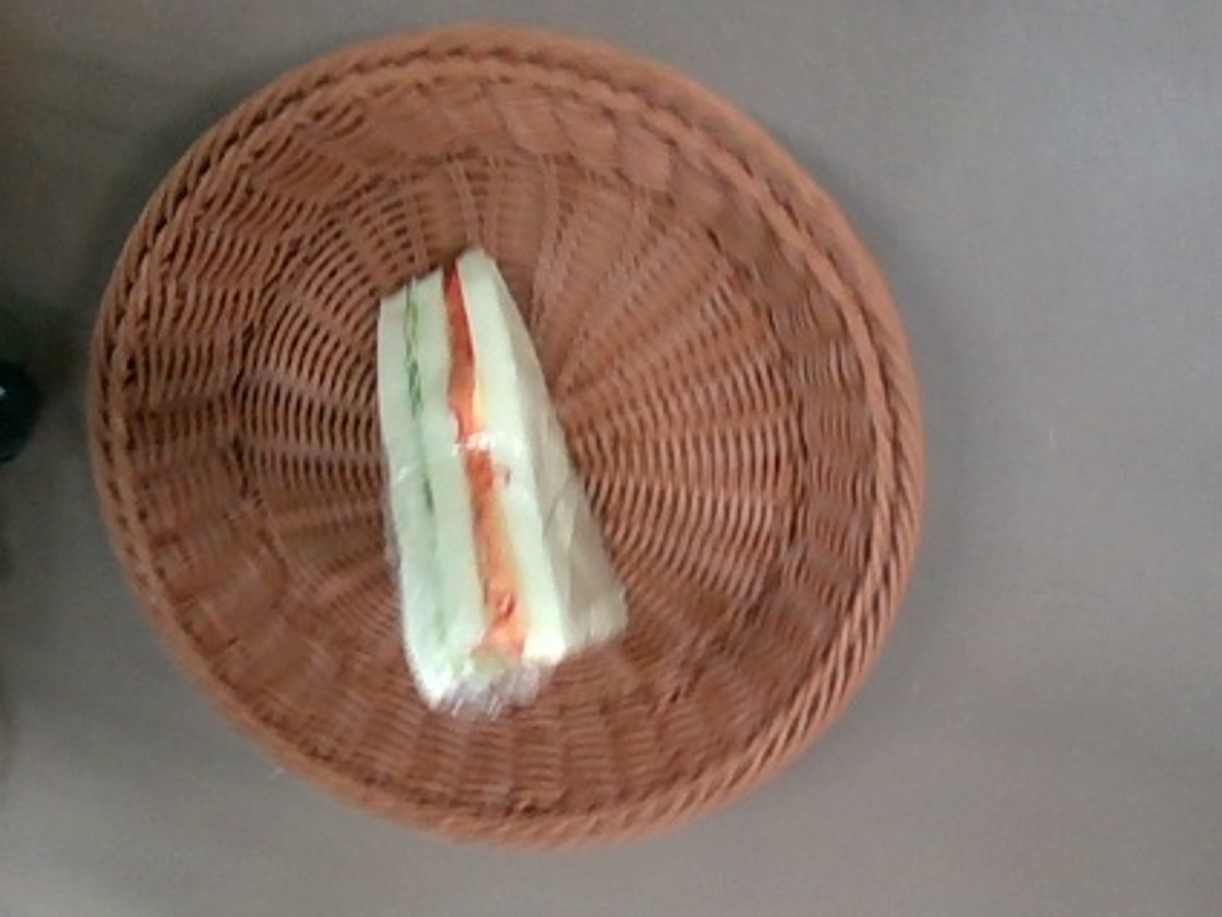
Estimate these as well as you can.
Input: For my lab report, what is the width of the round reddish-brown wicker basket?
[A] 53.7 cm
[B] 101.0 cm
[C] 28.6 cm
Output: [C]
Input: Report the point-to-point distance between the sandwich @ (488, 494) and the round reddish-brown wicker basket @ (243, 658).
[A] 15.4 cm
[B] 25.9 cm
Output: [A]
Input: From where this photo was taken, how far away is the round reddish-brown wicker basket?
[A] 95.9 cm
[B] 44.2 cm
Output: [B]
